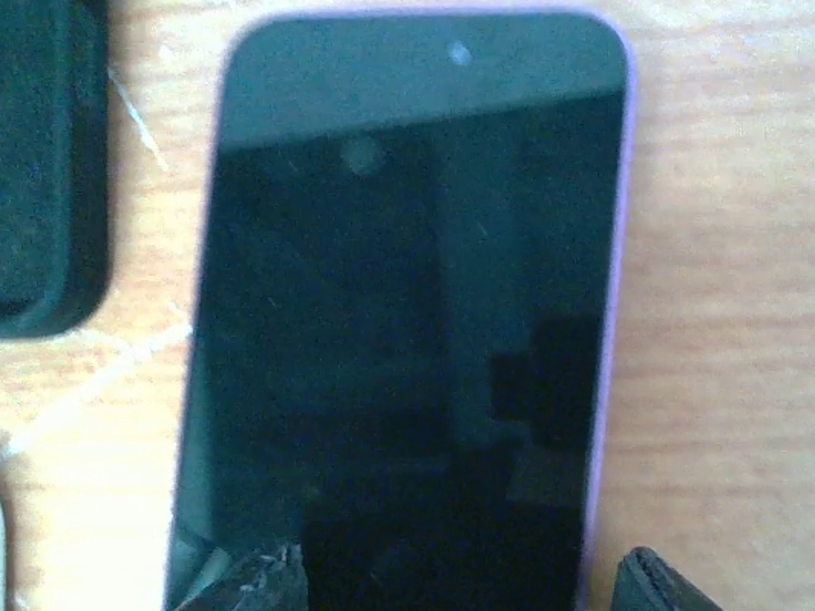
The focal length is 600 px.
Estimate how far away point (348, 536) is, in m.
0.10
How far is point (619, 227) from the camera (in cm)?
9.2
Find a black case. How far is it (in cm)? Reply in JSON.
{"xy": [28, 169], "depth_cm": 11.4}
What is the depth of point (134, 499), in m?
0.11
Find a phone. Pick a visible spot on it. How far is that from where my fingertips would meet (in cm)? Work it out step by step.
Where the fingertips would meet: at (465, 568), depth ≈ 9.6 cm
Phone: at (411, 307), depth ≈ 9.7 cm
Ahead = object depth − fingertip depth = 9.7 − 9.6 = 0.1 cm
Right of the fingertips ≈ -0.9 cm
Down from the fingertips ≈ -4.2 cm
Total distance = √(ahead² + right² + down²) = √(0.1² + (-0.9)² + (-4.2)²) = 4.3 cm
